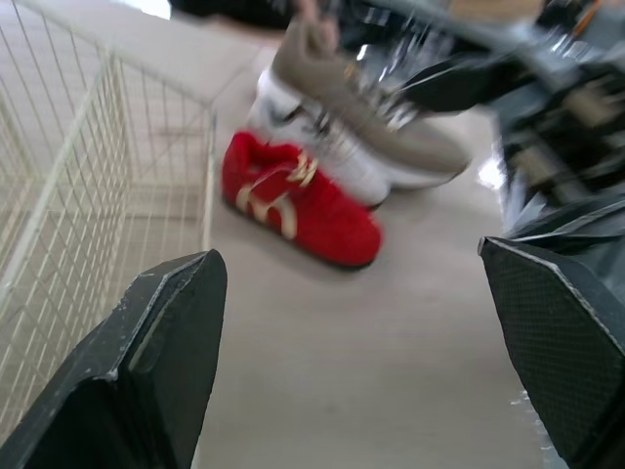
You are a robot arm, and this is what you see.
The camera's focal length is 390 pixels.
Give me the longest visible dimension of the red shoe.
approx. 16.2cm
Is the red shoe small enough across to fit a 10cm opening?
yes
